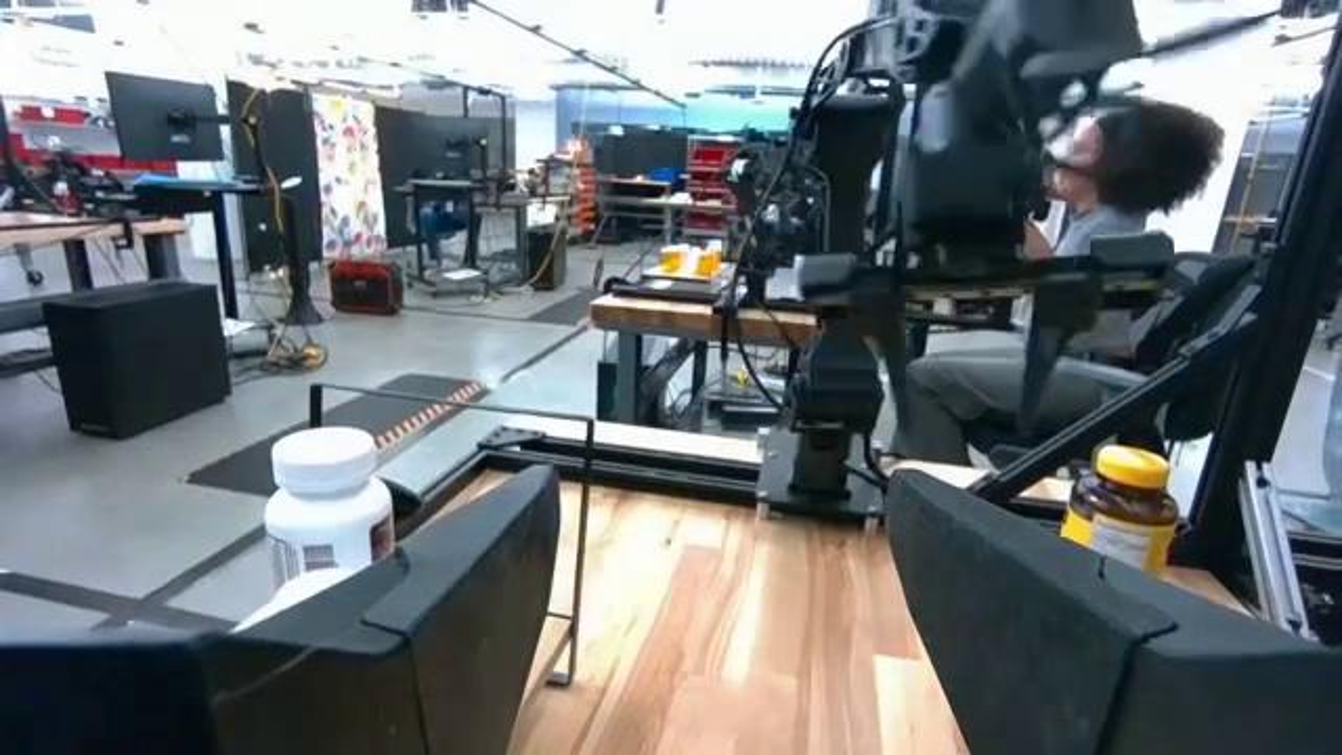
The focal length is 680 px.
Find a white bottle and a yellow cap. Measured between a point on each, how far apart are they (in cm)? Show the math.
White bottle: at (328, 506), depth ≈ 35.7 cm
Yellow cap: at (1135, 468), depth ≈ 51.0 cm
Gap in the image plane ≈ 53.3 cm
Depth gap = 51.0 - 35.7 = 15.3 cm
Straight-line distance = sqrt(gap in the image plane^2 + depth gap^2) = sqrt(53.3^2 + 15.3^2) = 55.5 cm
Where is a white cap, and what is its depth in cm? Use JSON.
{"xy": [323, 458], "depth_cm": 35.9}
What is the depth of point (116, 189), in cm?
333.6
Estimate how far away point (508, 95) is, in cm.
510.8
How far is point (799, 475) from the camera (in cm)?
69.4
